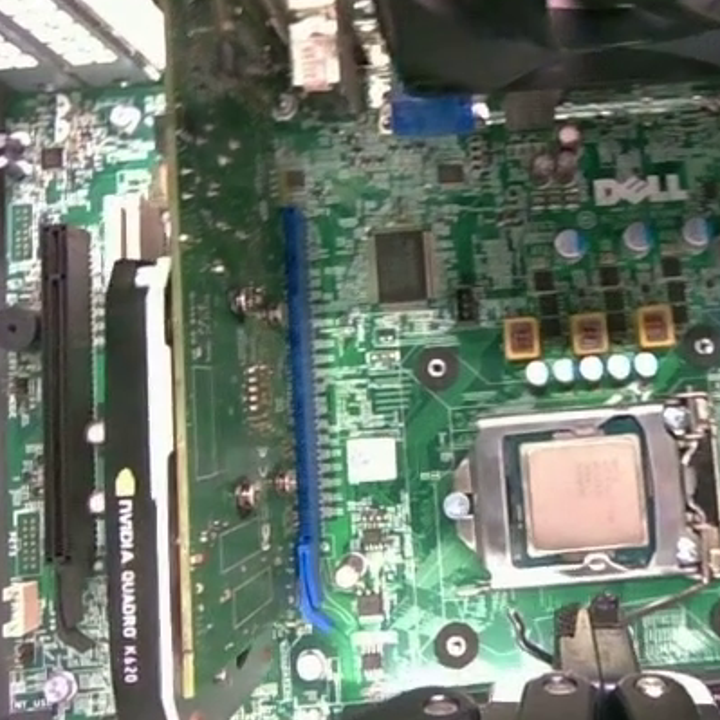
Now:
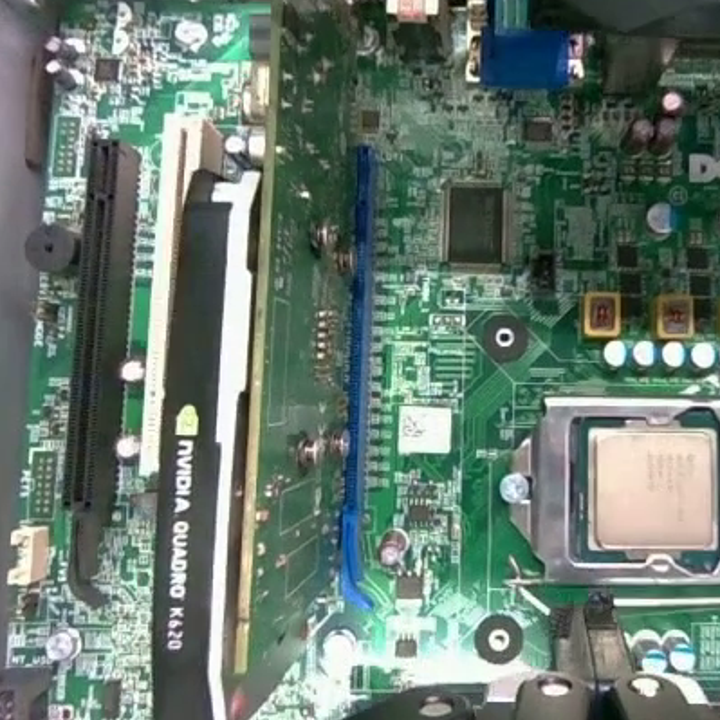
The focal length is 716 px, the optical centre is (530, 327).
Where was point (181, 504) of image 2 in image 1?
[126, 555]
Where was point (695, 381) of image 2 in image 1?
[617, 391]
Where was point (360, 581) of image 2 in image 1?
[322, 604]
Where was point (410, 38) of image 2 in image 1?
[322, 102]
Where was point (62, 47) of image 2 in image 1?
[8, 143]
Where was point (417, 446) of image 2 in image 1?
[365, 475]
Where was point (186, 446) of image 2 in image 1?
[126, 505]
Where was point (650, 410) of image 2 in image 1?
[575, 422]
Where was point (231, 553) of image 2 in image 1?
[173, 594]
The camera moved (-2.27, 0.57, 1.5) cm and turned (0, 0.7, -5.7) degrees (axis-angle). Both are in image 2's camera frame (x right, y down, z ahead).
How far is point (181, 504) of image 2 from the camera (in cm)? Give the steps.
Match in image 1: (126, 555)
Lens distortion: small
With the camera's turn undone = (126, 555) rotated by (0, -0.7, 5.7) degrees = (94, 515)
Parallax in x = 94 - 181 = -87 px
Pixels from centre = 94 - 530 = -436 px
Depth = (focal length * move right - pixels from centre * move ahead) / parallax = (716 * (-2.27) - (-436) * 1.5) / (-87) = (-1625.32 - (-654)) / (-87) = -971.32 / (-87) = 11.2 cm
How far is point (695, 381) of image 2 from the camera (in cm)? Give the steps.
Match in image 1: (617, 391)
Lens distortion: small
With the camera's turn undone = (617, 391) rotated by (0, -0.7, 5.7) degrees = (601, 399)
Parallax in x = 601 - 695 = -94 px
Pixels from centre = 601 - 530 = 71 px
Depth = (focal length * move right - pixels from centre * move ahead) / parallax = (716 * (-2.27) - 71 * 1.5) / (-94) = (-1625.32 - 106.5) / (-94) = -1731.82 / (-94) = 18.4 cm
